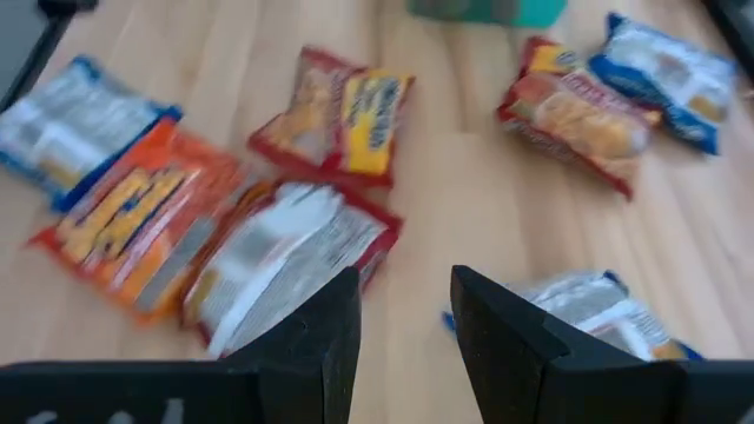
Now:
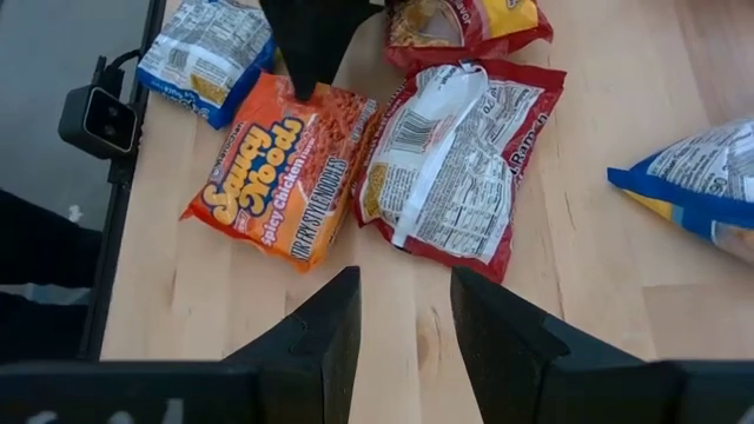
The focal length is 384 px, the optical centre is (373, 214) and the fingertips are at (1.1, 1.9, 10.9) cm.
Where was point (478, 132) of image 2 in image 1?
[317, 256]
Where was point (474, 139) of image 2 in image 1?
[310, 263]
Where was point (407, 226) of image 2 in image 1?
[224, 336]
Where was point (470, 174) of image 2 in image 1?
[298, 300]
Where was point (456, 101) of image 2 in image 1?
[303, 224]
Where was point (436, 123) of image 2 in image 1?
[278, 240]
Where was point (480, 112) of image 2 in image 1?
[324, 238]
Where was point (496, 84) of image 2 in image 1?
[351, 211]
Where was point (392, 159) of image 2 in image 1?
[225, 269]
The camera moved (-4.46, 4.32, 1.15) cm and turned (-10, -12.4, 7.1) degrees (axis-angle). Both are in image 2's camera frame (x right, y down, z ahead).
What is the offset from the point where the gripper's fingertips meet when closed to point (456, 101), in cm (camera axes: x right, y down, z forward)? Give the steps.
Same point in image 1: (303, 224)
Lens distortion: small
Corrected for the turn = (303, 224) rotated by (10, 12.4, -7.1) degrees = (384, 160)
Shift in x = 384 − 456 = -72 px
Pixels from centre = 384 − 373 = 11 px
Depth = (focal length × move right − pixels from centre × move ahead) ÷ shift = (384 × (-4.46) − 11 × 1.15) ÷ (-72) = (-1712.64 − 12.65) ÷ (-72) = -1725.29 ÷ (-72) = 24.0 cm
Right of the camera = (x − centre x) × depth ÷ focal length = (456 − 373) × 24.0 ÷ 384 = 5.2 cm
Down from the camera = (y − centre y) × depth ÷ focal length = (101 − 214) × 24.0 ÷ 384 = -7.1 cm
From the fingertips = (right, down, depth) − fingertips = (5.2, -7.1, 24.0) − (1.1, 1.9, 10.9) = (4.1, -9.0, 13.1) cm
Between the fingers? no
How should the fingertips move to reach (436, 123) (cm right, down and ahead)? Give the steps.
Same point in image 1: (278, 240)
Lens distortion: small
Corrected for the turn = (278, 240) rotated by (10, 12.4, -7.1) degrees = (363, 179)
Shift in x = 363 − 436 = -73 px
Pixels from centre = 363 − 373 = -10 px
Depth = (focal length × move right − pixels from centre × move ahead) ÷ shift = (384 × (-4.46) − (-10) × 1.15) ÷ (-73) = (-1712.64 − (-11.5)) ÷ (-73) = -1701.14 ÷ (-73) = 23.3 cm
Right of the camera = (x − centre x) × depth ÷ focal length = (436 − 373) × 23.3 ÷ 384 = 3.8 cm
Down from the camera = (y − centre y) × depth ÷ focal length = (123 − 214) × 23.3 ÷ 384 = -5.5 cm
From the fingertips = (right, down, depth) − fingertips = (3.8, -5.5, 23.3) − (1.1, 1.9, 10.9) = (2.7, -7.4, 12.4) cm
Between the fingers? no
